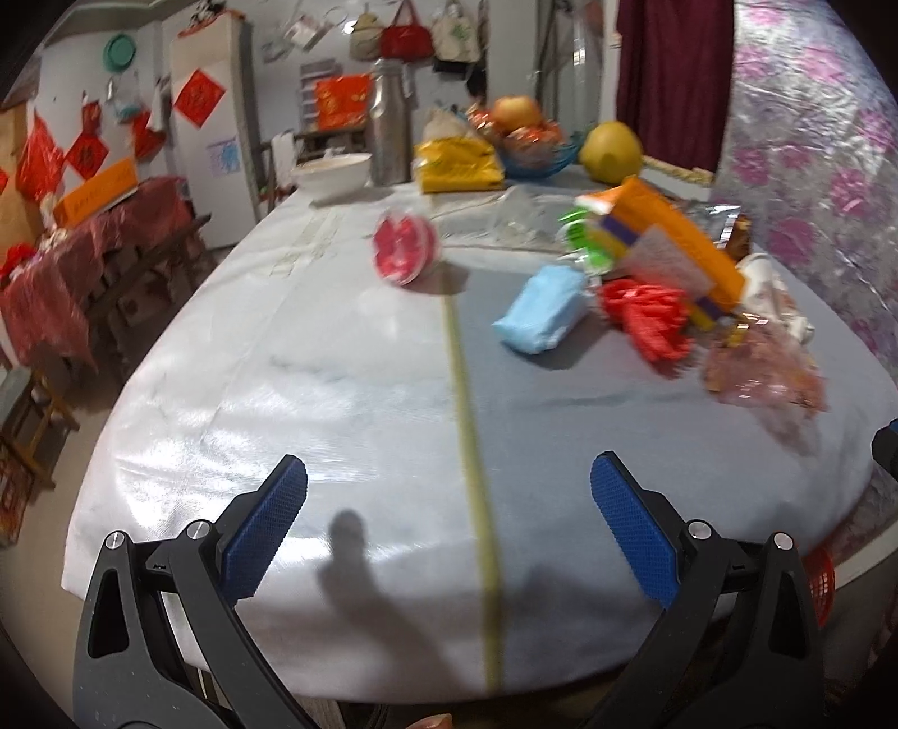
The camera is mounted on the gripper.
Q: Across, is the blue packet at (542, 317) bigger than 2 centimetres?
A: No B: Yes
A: B
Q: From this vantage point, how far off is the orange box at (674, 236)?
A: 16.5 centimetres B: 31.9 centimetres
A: A
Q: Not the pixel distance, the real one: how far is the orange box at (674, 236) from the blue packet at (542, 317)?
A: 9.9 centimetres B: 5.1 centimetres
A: A
